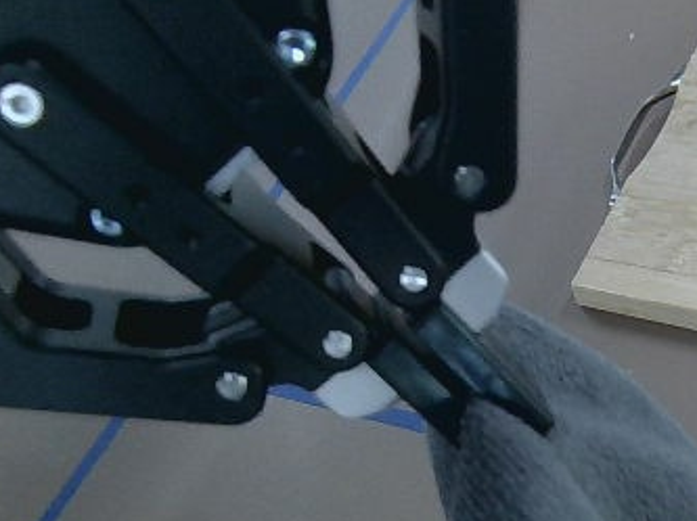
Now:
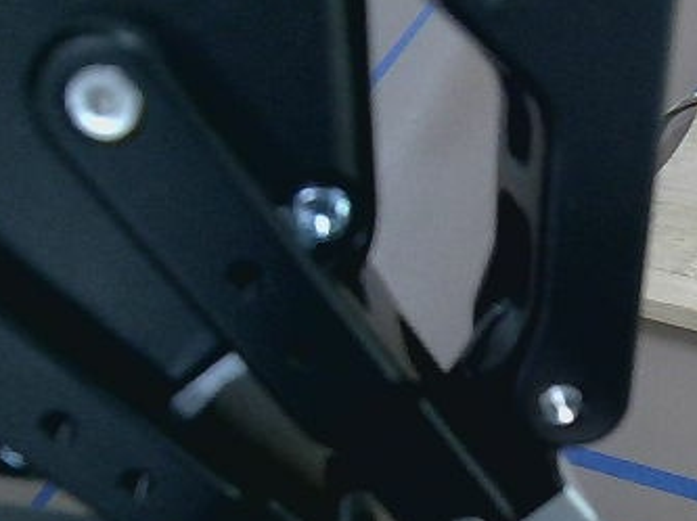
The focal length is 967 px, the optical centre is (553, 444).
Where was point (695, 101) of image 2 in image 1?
[672, 90]
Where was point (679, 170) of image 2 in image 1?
[658, 163]
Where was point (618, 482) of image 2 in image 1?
hidden
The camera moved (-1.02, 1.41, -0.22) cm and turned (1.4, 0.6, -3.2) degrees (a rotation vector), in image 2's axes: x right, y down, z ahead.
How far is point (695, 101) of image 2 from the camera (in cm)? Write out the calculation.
In image 1: (672, 90)
Lens distortion: small
Corrected for the turn = (672, 90) rotated by (-1.4, -0.6, 3.2) degrees = (679, 124)
Parallax in y = 124 - 101 = 23 px
Pixels from centre = 124 - 444 = -320 px
Depth = (focal length × move down - pixels from centre × move ahead) / parallax = (967 × 1.41 - (-320) × (-0.22)) / 23 = (1363.47 - 70.4) / 23 = 1293.07 / 23 = 56.2 cm
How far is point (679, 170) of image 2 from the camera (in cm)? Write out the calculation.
In image 1: (658, 163)
Lens distortion: small
Corrected for the turn = (658, 163) rotated by (-1.4, -0.6, 3.2) degrees = (662, 195)
Parallax in y = 195 - 170 = 25 px
Pixels from centre = 195 - 444 = -249 px
Depth = (focal length × move down - pixels from centre × move ahead) / parallax = (967 × 1.41 - (-249) × (-0.22)) / 25 = (1363.47 - 54.78) / 25 = 1308.69 / 25 = 52.3 cm
